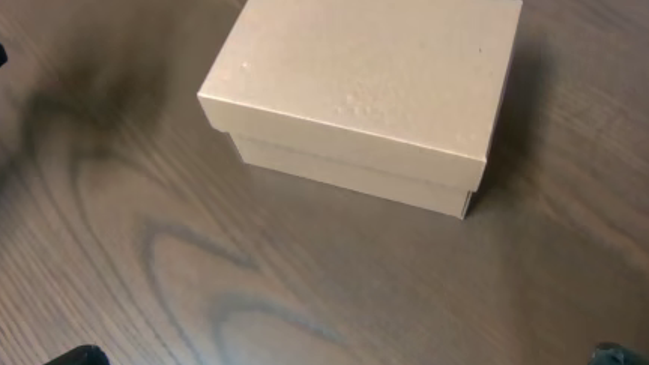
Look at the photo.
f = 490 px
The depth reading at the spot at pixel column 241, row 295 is 37.7 centimetres.
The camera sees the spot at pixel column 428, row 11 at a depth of 34.1 centimetres.
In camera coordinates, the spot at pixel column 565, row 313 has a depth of 33.8 centimetres.
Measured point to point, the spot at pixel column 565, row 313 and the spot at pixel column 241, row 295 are 24.1 centimetres apart.
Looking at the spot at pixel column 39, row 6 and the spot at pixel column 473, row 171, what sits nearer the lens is the spot at pixel column 473, row 171.
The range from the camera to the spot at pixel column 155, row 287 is 38.8 centimetres.
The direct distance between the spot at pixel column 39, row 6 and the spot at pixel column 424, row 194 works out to 47.6 centimetres.
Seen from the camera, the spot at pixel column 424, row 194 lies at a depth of 36.1 centimetres.
